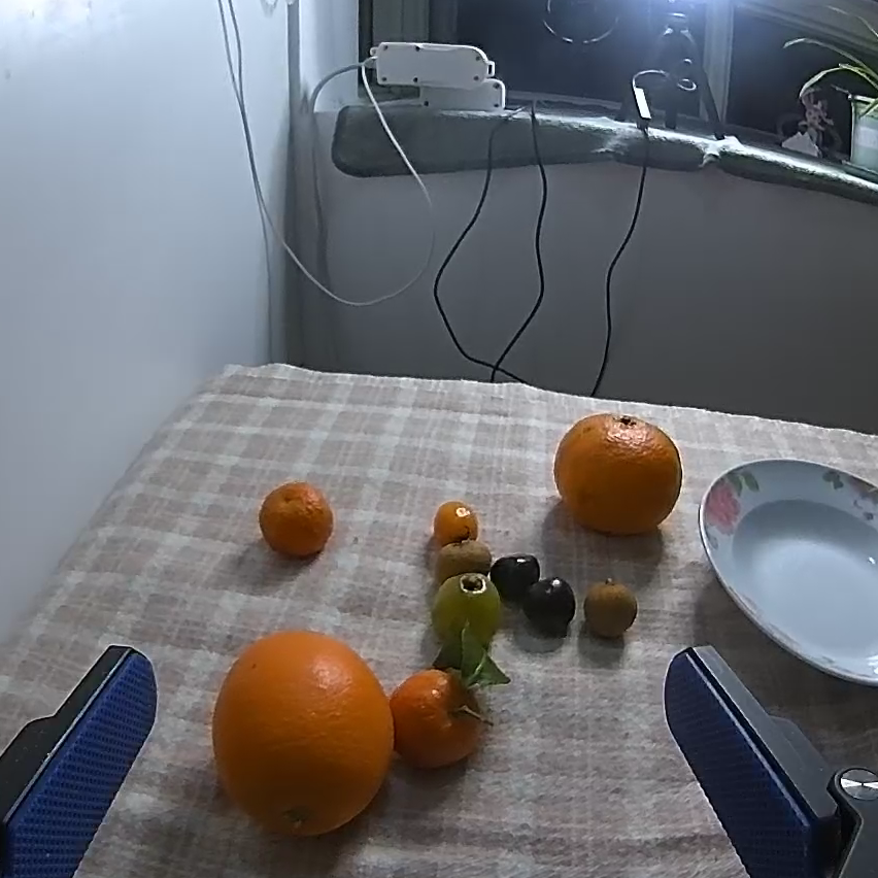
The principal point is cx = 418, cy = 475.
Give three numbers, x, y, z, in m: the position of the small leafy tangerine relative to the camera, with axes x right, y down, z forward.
(0.010, 0.091, 0.223)
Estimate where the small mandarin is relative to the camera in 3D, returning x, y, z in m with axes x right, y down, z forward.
(-0.058, 0.024, 0.322)
